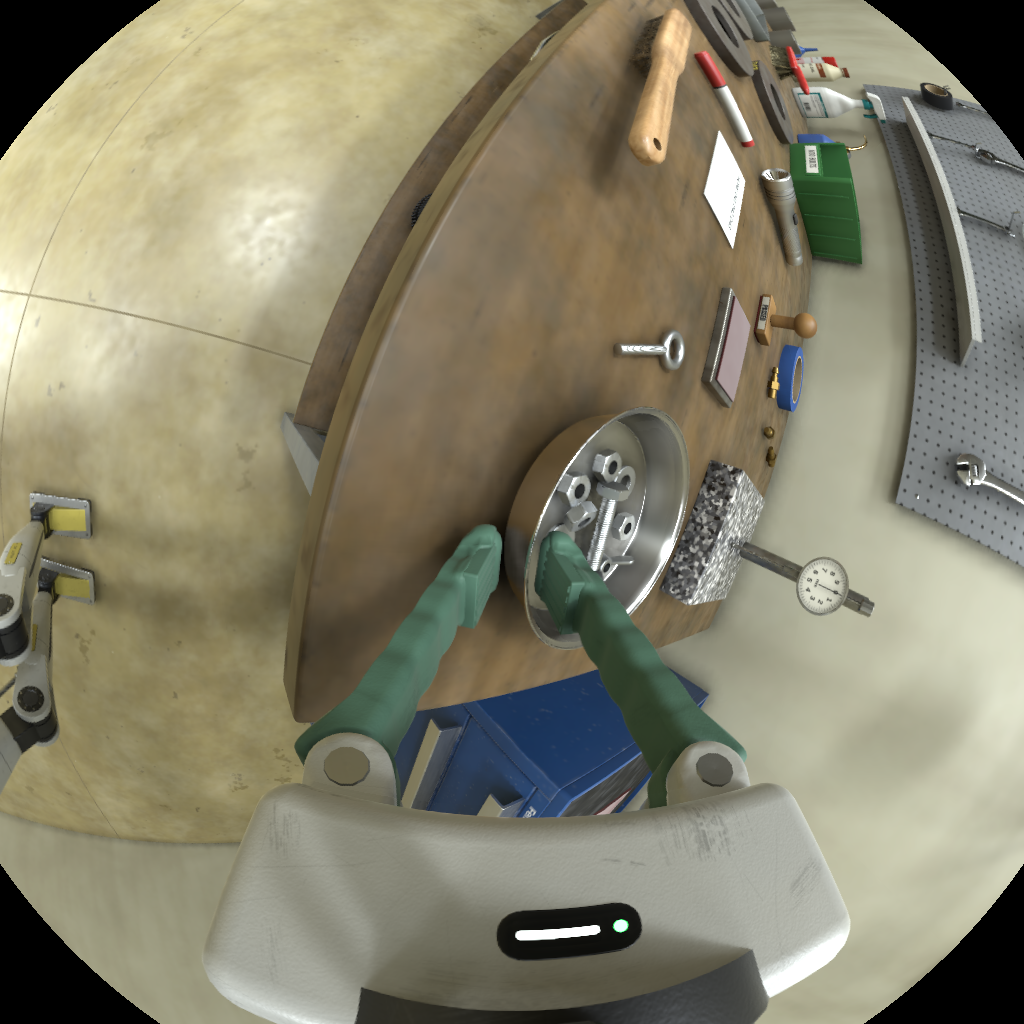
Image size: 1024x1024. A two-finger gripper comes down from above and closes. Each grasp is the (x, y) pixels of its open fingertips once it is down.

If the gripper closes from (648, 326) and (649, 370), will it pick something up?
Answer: Yes

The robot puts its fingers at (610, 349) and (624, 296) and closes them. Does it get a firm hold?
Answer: No

